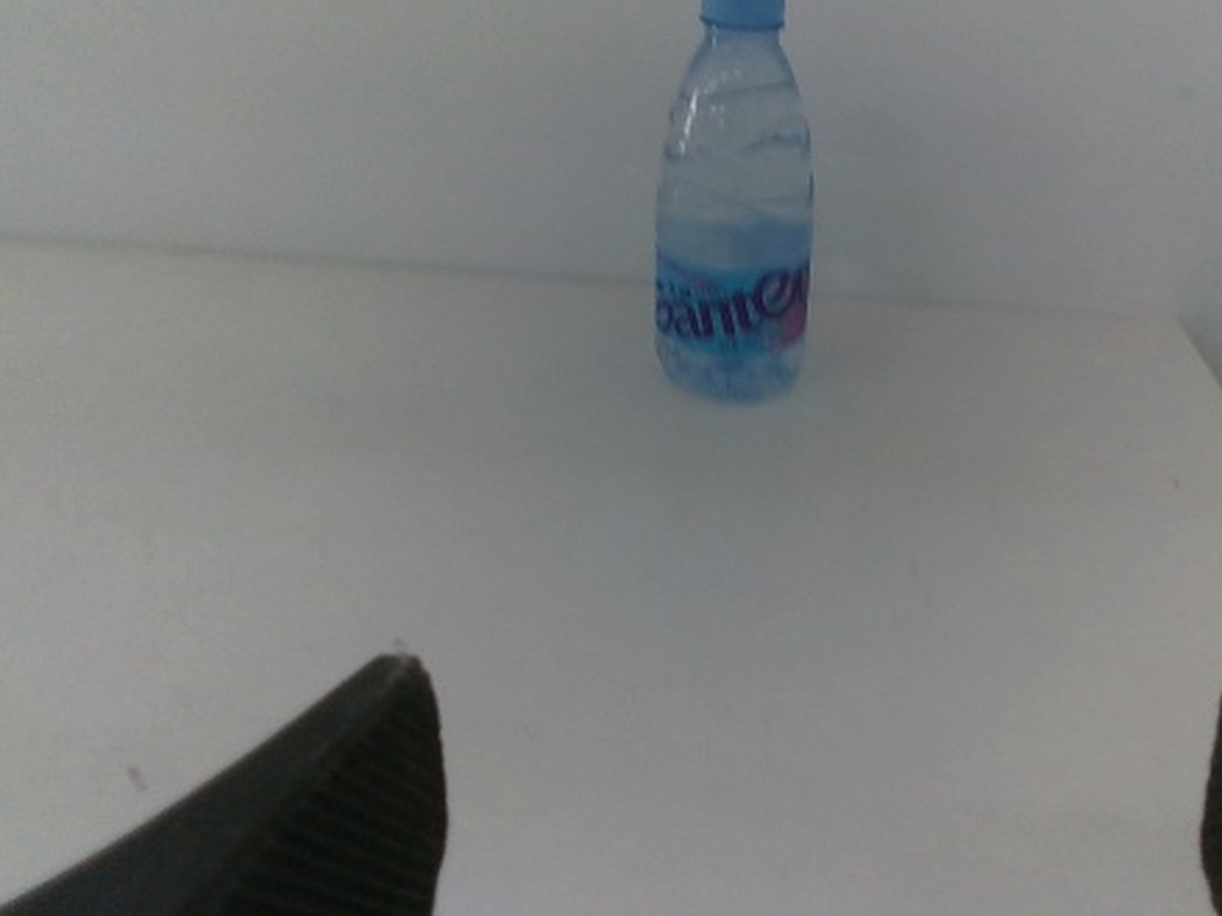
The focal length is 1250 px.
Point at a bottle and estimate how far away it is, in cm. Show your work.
Pixel: (739, 187)
Endpoints: (661, 185), (811, 188)
Size in pixels = √((811 - 661)² + (188 - 185)²) = 150 px
True size ≈ 6.1 cm
Distance = focal length × true size / size in pixels = 1250 × 6.1 / 150 = 50.8 cm
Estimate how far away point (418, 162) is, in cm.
61.6
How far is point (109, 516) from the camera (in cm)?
43.6
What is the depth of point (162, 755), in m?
0.340
